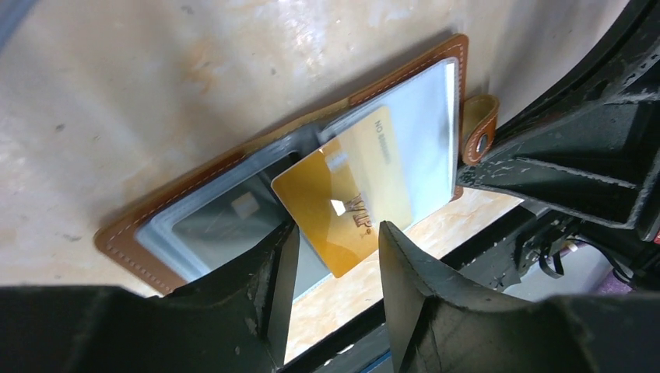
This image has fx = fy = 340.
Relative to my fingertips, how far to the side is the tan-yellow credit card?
Right 0.2 centimetres.
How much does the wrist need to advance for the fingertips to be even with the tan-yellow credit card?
Around 1.1 centimetres.
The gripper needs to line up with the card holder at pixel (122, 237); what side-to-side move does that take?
Left 7.5 centimetres.
